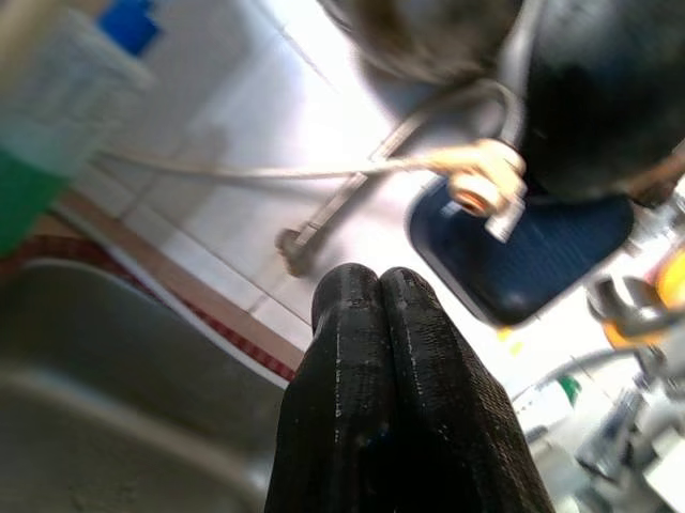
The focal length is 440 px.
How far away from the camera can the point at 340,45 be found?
455 millimetres

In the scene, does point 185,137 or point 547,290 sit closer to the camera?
point 185,137

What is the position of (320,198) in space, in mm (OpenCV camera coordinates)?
(-29, -70, 508)

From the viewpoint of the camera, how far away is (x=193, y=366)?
458 mm

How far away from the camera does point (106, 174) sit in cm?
44.1

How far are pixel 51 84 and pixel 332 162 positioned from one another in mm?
295

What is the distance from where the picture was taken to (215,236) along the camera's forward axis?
19.65 inches

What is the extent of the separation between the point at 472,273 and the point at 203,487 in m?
0.418

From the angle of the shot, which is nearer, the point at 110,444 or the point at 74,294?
the point at 74,294

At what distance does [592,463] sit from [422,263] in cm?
31.6

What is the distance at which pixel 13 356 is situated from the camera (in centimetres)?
38.0

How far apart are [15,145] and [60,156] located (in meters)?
0.023

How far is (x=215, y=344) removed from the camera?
1.493 ft

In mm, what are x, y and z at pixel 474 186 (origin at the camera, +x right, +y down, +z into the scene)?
(104, -57, 341)

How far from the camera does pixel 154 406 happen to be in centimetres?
46.8

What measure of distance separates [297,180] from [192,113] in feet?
0.428

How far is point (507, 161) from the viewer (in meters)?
0.348

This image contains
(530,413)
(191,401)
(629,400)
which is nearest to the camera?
(191,401)

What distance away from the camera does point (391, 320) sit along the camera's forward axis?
0.244 ft

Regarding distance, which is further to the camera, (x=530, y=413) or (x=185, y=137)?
(x=530, y=413)

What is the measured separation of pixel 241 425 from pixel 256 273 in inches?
7.26

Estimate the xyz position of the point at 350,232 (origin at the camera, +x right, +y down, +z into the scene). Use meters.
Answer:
(0.007, -0.031, 0.537)

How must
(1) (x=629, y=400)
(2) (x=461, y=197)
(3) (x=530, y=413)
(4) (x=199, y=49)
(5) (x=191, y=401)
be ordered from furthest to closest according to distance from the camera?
(3) (x=530, y=413), (1) (x=629, y=400), (5) (x=191, y=401), (4) (x=199, y=49), (2) (x=461, y=197)
